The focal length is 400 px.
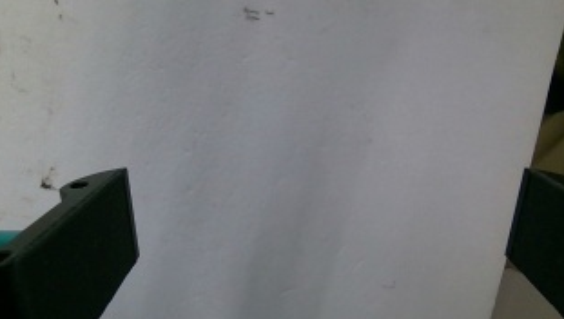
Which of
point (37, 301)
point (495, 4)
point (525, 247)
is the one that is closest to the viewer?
point (37, 301)

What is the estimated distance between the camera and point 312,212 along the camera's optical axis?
215mm

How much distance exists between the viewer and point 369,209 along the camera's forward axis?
21.5cm

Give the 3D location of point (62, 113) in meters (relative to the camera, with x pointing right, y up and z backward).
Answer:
(-0.119, 0.025, -0.215)

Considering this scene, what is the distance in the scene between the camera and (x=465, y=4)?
0.207 metres

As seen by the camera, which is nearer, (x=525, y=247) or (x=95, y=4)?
(x=525, y=247)

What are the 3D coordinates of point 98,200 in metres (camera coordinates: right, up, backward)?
(-0.040, -0.009, -0.086)

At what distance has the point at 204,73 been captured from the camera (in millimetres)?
212

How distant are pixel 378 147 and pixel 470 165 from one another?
2.03 inches

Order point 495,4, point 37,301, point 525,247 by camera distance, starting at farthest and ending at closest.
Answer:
point 495,4 > point 525,247 > point 37,301

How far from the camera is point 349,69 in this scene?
210mm

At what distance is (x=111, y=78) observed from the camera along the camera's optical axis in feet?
0.699

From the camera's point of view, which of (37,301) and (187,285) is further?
(187,285)

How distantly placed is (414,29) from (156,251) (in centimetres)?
18.4

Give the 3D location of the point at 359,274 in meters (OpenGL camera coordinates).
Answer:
(0.044, -0.064, -0.217)

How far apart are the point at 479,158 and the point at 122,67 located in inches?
7.81

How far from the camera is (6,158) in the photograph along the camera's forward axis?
0.217 metres

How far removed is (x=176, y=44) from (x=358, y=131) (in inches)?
4.21

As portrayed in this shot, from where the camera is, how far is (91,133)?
0.215m

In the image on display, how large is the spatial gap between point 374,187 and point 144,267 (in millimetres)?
135

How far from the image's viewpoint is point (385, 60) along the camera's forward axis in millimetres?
209

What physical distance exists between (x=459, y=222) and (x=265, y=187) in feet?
0.356
